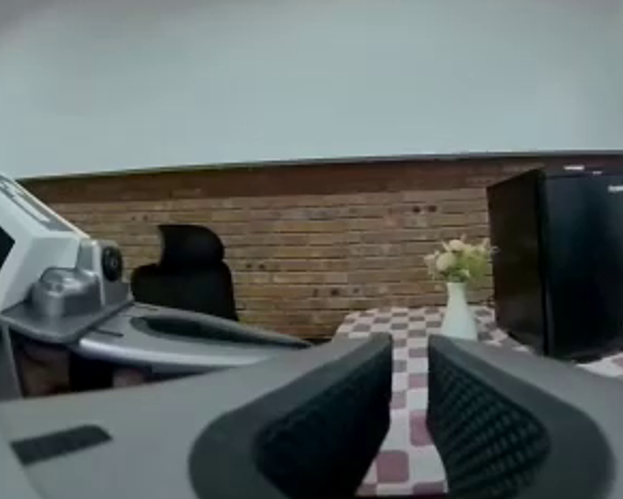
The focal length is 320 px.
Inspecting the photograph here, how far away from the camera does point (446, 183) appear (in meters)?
1.37

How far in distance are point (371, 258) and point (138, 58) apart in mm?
1703

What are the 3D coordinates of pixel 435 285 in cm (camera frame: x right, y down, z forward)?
(55.4, 18.1, 141.7)

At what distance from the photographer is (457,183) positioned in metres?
1.36

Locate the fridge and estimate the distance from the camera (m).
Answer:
[585, 260], 0.588 m

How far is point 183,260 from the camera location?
1312 millimetres

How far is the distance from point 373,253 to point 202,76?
48.73 inches

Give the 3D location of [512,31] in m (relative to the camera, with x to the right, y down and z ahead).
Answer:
(0.927, -1.041, 1.111)

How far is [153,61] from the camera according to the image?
1.61 meters

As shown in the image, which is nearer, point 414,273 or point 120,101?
point 414,273

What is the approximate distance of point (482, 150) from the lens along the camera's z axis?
3.955ft

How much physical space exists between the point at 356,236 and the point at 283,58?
0.93 m

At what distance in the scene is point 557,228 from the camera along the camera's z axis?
599 millimetres

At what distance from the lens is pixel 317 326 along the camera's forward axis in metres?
1.57

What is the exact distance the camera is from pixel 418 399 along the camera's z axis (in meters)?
0.67

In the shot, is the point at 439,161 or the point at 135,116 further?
the point at 135,116

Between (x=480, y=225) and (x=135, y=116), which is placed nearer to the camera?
(x=480, y=225)

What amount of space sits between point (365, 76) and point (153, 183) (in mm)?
1271
